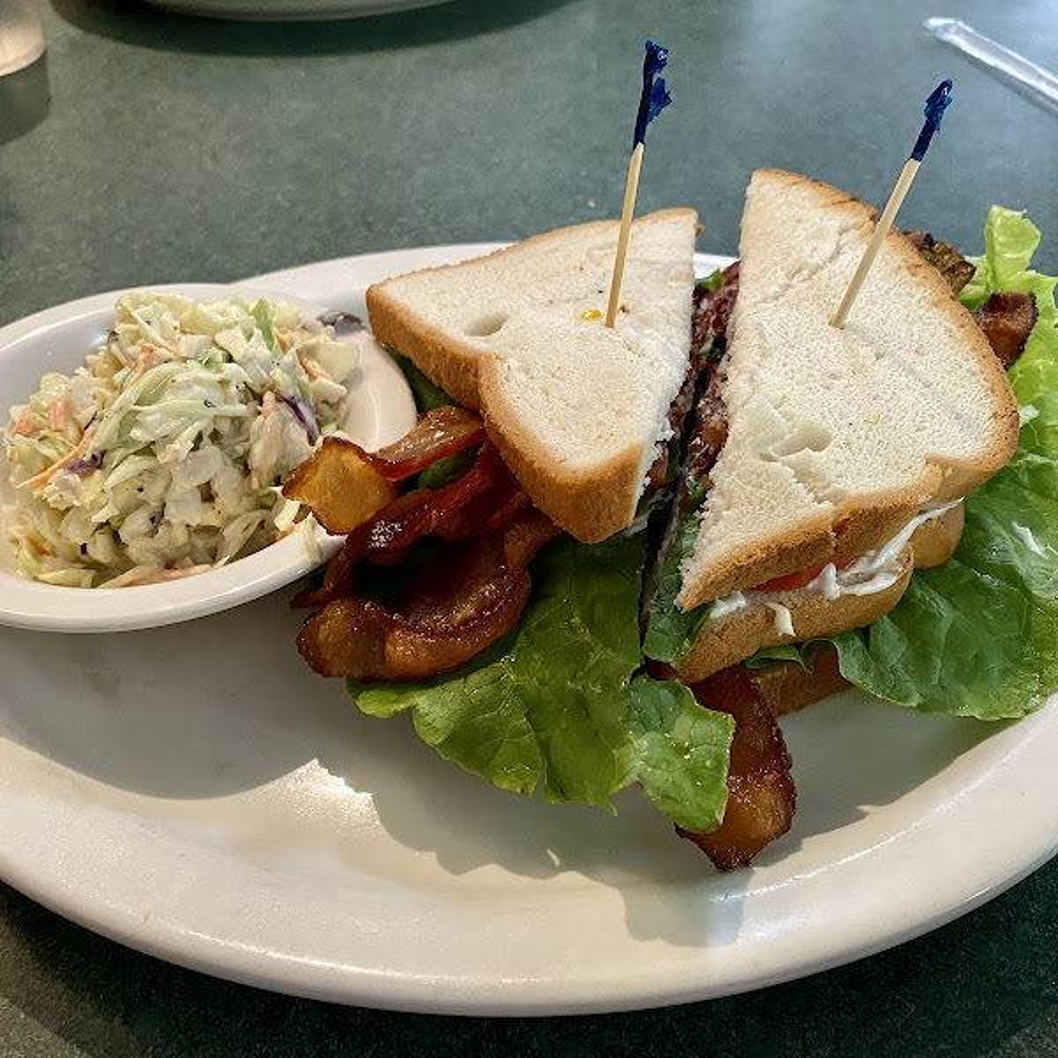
(1) I'd like to know the distance between the green lettuce leaf seen at x=572, y=697 and the sandwich seen at x=826, y=438. Give it in mm. Leave out the unit.
Solution: 84
